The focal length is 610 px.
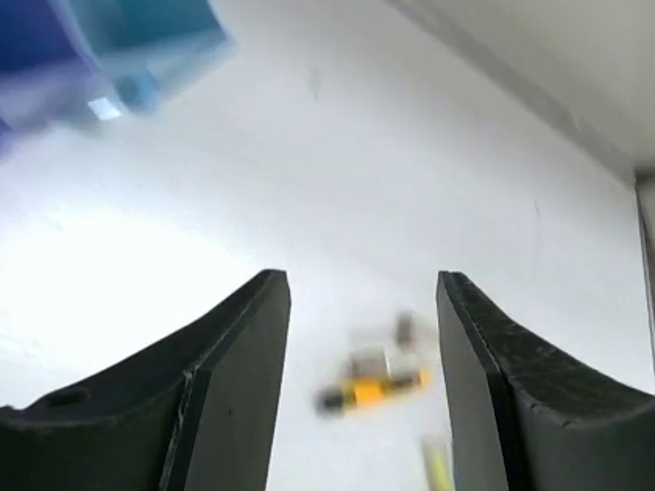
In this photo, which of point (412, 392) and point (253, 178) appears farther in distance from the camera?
point (412, 392)

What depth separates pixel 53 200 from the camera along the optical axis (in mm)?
307

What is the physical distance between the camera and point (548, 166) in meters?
0.648

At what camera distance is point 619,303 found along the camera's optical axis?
27.48 inches

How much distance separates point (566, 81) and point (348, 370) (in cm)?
45.8

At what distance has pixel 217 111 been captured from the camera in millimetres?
379

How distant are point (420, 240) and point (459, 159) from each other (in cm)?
10.3

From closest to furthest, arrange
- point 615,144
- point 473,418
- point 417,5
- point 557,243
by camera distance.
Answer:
point 473,418 < point 417,5 < point 557,243 < point 615,144

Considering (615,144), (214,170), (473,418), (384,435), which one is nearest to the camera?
(473,418)

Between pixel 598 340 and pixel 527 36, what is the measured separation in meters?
0.334

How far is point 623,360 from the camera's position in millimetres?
673

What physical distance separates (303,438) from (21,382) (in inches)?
6.28

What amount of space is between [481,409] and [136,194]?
28.6 cm

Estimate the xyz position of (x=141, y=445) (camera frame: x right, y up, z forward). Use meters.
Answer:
(-0.019, -0.020, 0.064)

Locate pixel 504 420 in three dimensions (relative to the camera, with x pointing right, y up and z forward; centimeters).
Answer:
(2.0, -1.9, 6.7)

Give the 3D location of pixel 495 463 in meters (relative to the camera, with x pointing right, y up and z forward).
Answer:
(0.020, -0.026, 0.072)

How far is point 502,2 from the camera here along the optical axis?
0.565 m

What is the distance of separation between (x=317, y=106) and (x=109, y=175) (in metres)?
0.164

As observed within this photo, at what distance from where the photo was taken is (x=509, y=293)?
1.798 ft

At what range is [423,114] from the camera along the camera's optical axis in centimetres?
51.7

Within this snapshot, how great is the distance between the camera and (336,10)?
47.1 cm

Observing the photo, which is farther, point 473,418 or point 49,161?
point 49,161
